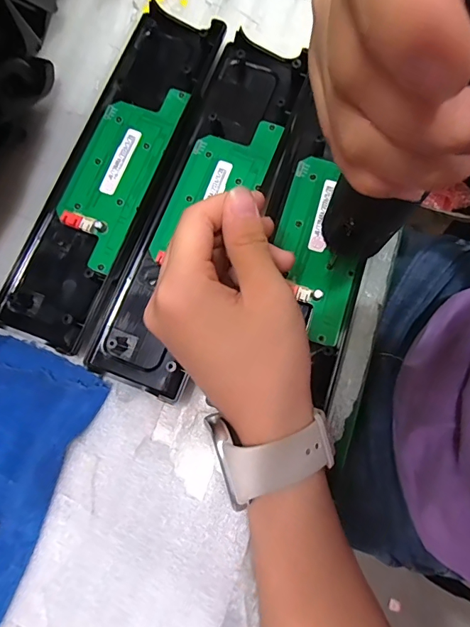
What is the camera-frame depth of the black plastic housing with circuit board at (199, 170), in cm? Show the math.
Edges: (263, 47), (128, 384)
Physical size parallel to the image plane ~ 23.8 cm
Apparent size = sqrt((263 - 128)**2 + (384 - 47)**2) = 363 px
Focal length ~ 410 px
Distance from the camera = focal length * physical size / apparent size = 410 * 23.8 / 363 = 26.9 cm
